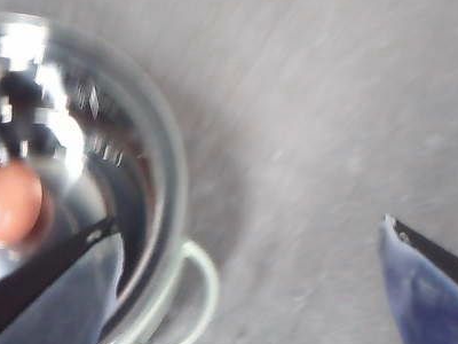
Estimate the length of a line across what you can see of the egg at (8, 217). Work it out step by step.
Actual span ≈ 5.8 cm
Opposite edges: (8, 165), (8, 248)
Span in pixels = 248 − 165 = 83 px
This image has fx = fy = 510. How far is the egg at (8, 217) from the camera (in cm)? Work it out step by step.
Depth = focal length × actual span / span in pixels = 510 × 5.8 / 83 = 35.6 cm
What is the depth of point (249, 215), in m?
0.456
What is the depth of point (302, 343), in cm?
42.1
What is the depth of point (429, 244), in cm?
11.5
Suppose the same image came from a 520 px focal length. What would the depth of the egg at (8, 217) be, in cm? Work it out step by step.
Depth = focal length × actual span / span in pixels = 520 × 5.8 / 83 = 36.3 cm
